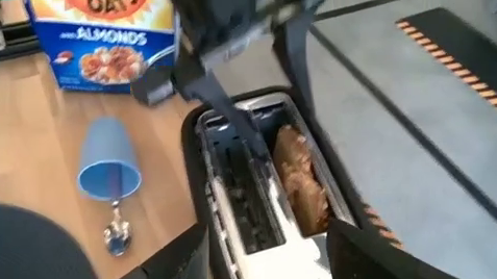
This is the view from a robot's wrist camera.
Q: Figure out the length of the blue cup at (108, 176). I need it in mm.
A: 115 millimeters
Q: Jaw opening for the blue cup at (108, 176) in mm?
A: 66 millimeters
